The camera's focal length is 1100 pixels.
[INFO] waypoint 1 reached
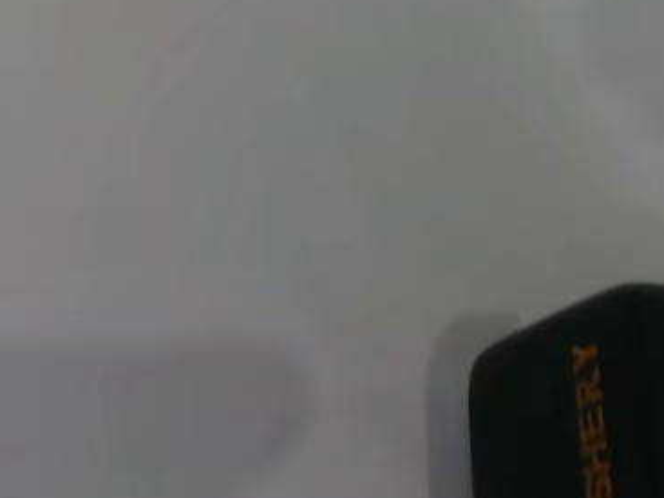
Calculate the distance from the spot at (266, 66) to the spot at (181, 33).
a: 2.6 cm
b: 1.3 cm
a
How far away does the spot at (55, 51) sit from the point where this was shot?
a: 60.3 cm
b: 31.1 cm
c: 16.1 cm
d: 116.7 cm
b
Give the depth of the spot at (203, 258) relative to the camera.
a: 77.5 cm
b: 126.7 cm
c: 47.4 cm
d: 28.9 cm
d
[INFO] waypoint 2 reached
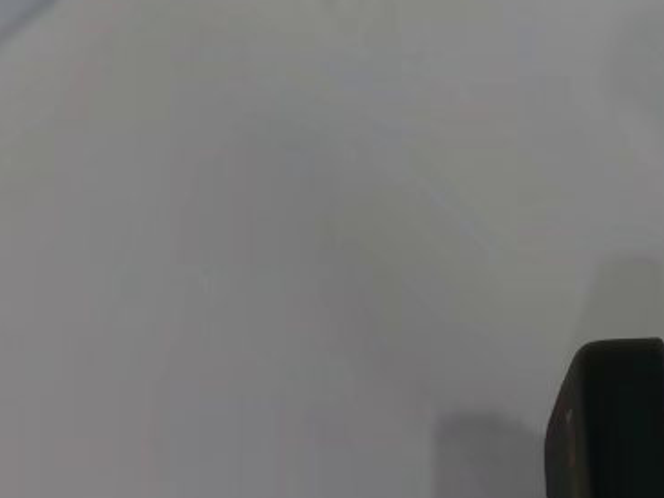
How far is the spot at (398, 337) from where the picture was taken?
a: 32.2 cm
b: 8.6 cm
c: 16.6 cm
a
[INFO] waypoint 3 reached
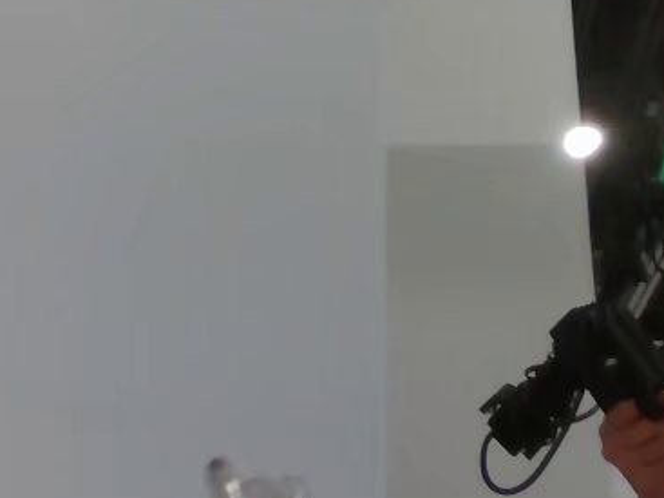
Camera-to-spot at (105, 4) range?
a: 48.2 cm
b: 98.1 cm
b
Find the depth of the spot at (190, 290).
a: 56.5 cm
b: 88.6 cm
b
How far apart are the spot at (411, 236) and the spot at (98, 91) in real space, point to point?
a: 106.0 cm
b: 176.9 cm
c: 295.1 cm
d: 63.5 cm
a
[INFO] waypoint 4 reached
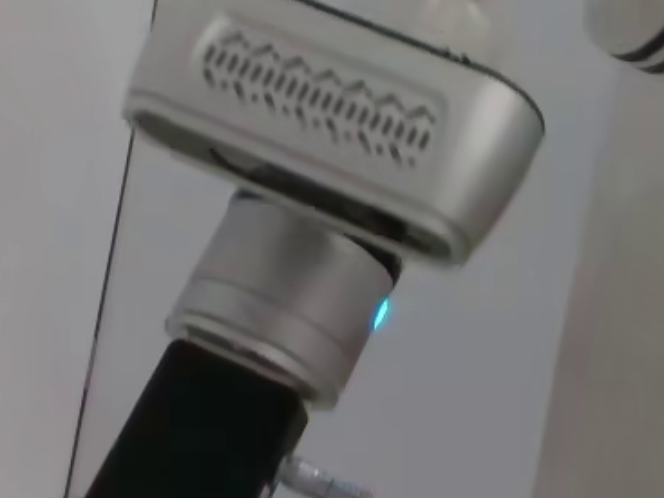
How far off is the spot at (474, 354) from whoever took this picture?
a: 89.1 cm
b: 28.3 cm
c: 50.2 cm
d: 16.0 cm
a
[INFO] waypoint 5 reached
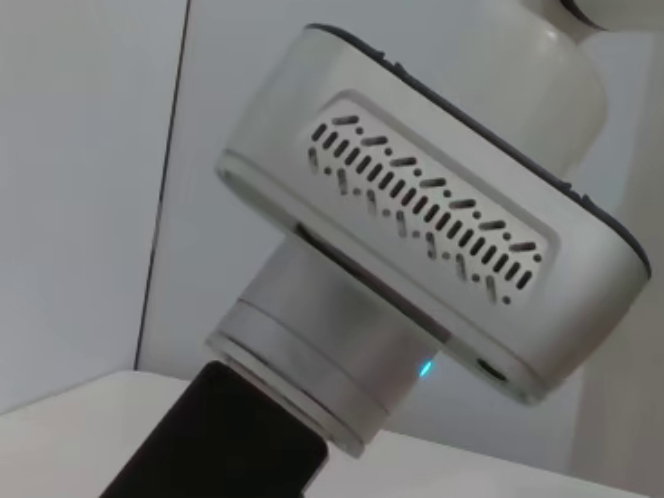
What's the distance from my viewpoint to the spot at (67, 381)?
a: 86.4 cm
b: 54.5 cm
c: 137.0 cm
a
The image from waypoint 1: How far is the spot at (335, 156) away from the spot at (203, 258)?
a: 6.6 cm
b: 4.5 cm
b
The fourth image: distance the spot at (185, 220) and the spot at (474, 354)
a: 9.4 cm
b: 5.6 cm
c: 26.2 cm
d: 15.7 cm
c
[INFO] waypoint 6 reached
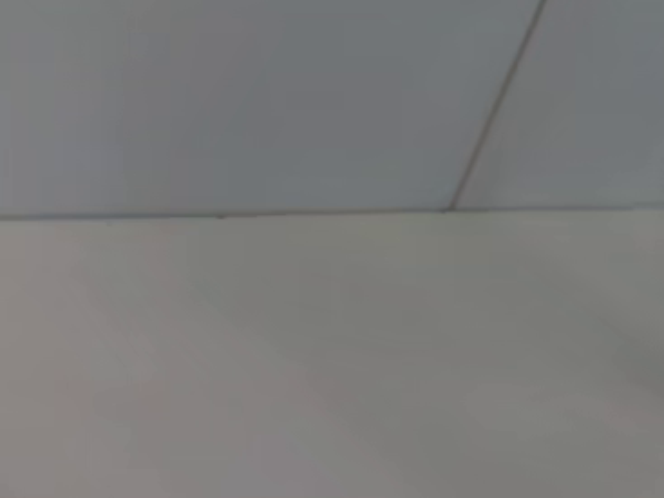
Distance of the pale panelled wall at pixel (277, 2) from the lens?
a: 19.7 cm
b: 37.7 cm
b
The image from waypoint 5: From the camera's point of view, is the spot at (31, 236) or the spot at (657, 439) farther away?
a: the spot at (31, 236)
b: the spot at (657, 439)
b
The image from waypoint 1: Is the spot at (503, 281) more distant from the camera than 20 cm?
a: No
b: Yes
b
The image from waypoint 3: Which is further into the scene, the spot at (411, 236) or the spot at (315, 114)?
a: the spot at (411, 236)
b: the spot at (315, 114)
a
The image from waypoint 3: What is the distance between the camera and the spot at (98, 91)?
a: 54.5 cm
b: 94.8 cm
b
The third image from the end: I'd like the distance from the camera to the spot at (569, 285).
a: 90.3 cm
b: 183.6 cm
a
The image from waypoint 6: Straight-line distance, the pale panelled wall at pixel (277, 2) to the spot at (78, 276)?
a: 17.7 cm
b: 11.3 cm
b
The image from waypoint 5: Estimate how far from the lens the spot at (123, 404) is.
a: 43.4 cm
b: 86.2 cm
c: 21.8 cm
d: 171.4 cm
b
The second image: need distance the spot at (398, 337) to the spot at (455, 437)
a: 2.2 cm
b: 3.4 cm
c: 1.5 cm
b
